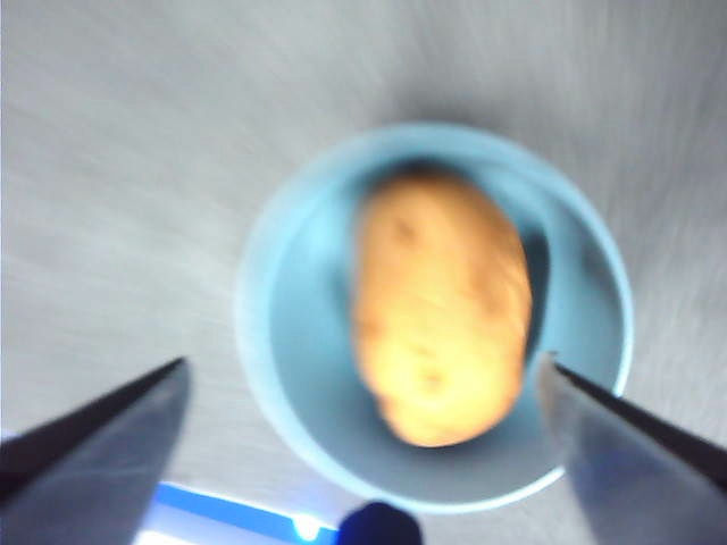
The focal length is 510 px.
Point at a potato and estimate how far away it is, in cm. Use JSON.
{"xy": [443, 286], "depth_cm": 15.5}
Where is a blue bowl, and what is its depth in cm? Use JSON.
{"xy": [297, 271], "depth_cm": 18.9}
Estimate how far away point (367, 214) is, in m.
0.18
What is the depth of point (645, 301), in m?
0.21
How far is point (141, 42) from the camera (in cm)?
22.0
